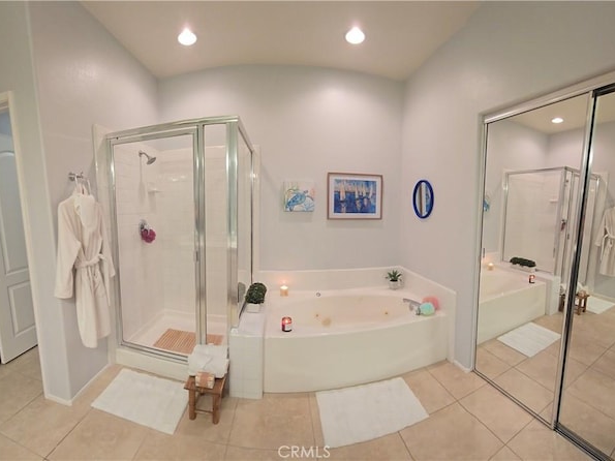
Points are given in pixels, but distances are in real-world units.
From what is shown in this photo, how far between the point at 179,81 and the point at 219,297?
7.64ft

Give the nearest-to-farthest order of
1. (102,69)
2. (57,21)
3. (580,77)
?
(580,77), (57,21), (102,69)

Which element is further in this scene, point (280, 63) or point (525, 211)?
point (280, 63)

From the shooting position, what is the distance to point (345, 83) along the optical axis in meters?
2.51

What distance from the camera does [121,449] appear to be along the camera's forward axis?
131 centimetres

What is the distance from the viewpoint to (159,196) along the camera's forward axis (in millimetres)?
2536

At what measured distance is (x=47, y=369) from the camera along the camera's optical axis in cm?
163

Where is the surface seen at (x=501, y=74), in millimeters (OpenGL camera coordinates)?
(1347, 1079, -1638)

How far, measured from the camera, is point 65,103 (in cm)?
156

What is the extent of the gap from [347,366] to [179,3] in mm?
2931

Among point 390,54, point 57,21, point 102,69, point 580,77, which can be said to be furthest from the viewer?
point 390,54

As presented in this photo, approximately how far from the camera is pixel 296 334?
5.69ft

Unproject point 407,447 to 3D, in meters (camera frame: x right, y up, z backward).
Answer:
(0.57, -1.24, -1.35)

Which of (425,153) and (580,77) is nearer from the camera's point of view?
(580,77)

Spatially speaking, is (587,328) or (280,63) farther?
(280,63)

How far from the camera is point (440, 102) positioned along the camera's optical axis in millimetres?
2171

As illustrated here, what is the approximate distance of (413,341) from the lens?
6.43 feet

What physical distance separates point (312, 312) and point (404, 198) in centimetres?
165

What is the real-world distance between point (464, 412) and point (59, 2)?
12.5 feet

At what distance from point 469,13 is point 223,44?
2.01 m

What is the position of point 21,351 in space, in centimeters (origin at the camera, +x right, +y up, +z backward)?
(-260, -110, -209)

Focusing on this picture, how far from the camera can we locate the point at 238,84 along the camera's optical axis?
243 centimetres

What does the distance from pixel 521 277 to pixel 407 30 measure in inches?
85.0
